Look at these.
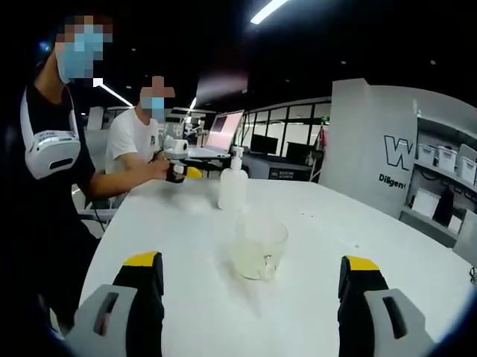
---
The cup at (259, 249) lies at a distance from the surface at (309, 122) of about 391.1 centimetres.
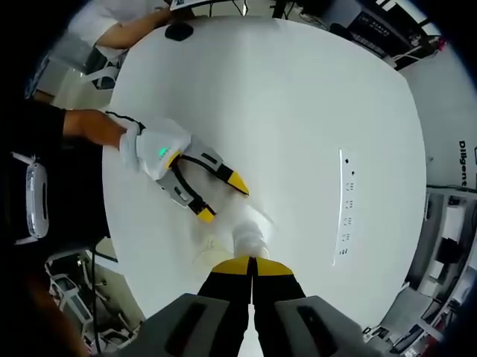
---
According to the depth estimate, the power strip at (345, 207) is 30.7 centimetres from the camera.
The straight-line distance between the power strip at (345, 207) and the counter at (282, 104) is 26.6 centimetres.
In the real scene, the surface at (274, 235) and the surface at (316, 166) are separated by 16.2 centimetres, point to point.
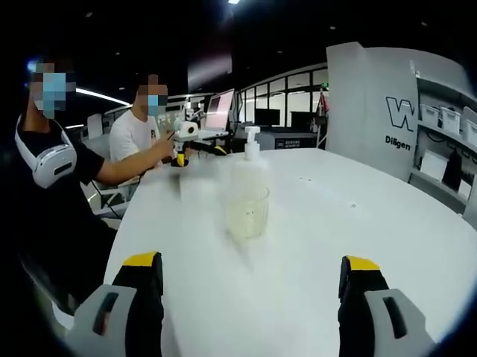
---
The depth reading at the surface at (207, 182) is 51.3 centimetres.
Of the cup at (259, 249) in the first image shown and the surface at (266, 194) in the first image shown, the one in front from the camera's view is the cup at (259, 249) in the first image shown.
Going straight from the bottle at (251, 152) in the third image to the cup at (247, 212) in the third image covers 12.7 centimetres.
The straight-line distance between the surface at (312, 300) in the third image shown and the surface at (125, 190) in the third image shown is 95.0 centimetres.
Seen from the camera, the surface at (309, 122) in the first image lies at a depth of 342.0 centimetres.
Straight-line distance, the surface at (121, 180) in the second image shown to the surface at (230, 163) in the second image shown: 24.7 centimetres.
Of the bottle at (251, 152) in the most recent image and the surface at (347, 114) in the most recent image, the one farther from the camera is the surface at (347, 114) in the most recent image.
